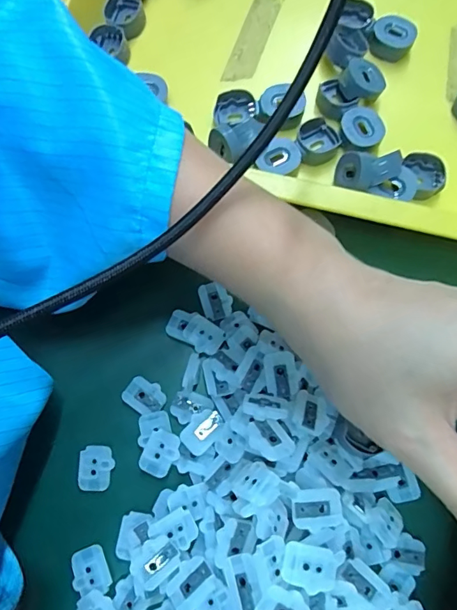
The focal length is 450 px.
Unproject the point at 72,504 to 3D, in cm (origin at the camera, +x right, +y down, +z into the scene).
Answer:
(-7.9, 10.1, 22.6)

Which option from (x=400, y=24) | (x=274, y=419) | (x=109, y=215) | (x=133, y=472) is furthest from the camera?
(x=400, y=24)

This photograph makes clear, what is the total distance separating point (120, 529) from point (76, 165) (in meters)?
0.170

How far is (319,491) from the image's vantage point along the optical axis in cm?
19.9

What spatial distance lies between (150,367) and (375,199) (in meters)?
0.154

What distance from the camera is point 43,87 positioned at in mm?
180

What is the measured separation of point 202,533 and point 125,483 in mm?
47

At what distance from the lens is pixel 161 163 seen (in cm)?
17.9

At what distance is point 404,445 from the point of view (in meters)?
0.149

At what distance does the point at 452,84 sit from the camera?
298mm

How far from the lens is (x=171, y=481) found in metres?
0.228

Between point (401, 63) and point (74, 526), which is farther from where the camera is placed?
point (401, 63)

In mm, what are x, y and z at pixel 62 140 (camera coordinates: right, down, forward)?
(-67, -66, 181)

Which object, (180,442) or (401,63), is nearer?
(180,442)

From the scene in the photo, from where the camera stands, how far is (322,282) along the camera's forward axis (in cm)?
16.5

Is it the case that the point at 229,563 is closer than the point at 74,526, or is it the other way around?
the point at 229,563

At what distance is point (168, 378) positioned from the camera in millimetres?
246

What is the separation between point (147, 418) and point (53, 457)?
0.174ft

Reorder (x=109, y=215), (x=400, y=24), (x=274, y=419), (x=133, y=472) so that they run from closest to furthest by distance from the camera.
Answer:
(x=109, y=215) < (x=274, y=419) < (x=133, y=472) < (x=400, y=24)

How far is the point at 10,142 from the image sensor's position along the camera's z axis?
188mm

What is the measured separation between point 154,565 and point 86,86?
208mm

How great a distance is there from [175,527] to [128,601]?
0.042m

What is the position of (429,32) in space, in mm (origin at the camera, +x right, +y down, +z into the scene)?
(139, -188, 310)
